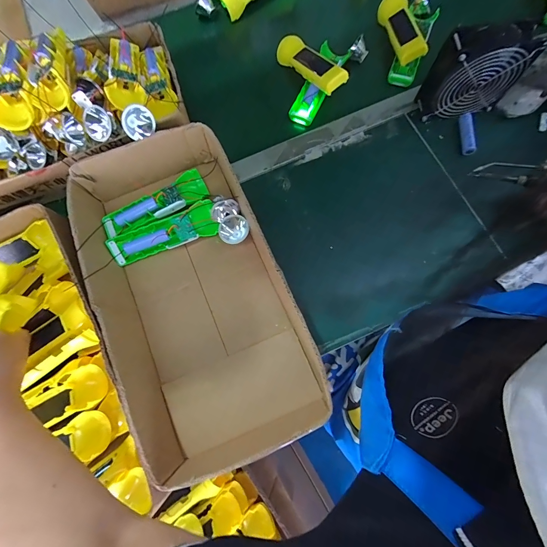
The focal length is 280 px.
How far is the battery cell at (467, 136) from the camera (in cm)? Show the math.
Endpoints: (464, 113), (469, 155)
Real size ≈ 6.7 cm
Size in pixels = √((469 - 464)² + (155 - 113)²) = 42 px
Distance = focal length · real size / size in pixels = 280 · 6.7 / 42 = 44.7 cm
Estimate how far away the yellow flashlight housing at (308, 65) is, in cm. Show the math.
Endpoints: (279, 43), (340, 86)
Real size ≈ 12.7 cm
Size in pixels = √((340 - 279)² + (86 - 43)²) = 75 px
Distance = focal length · real size / size in pixels = 280 · 12.7 / 75 = 47.4 cm
